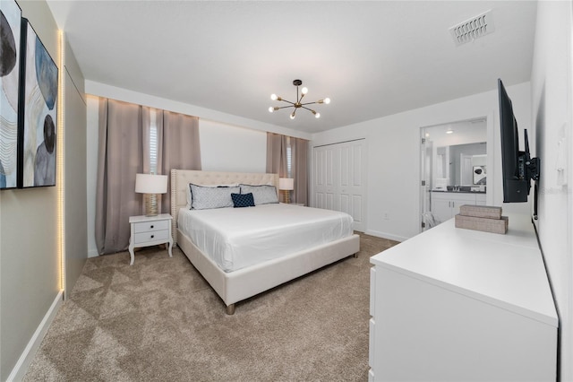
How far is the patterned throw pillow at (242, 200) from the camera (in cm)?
362.3
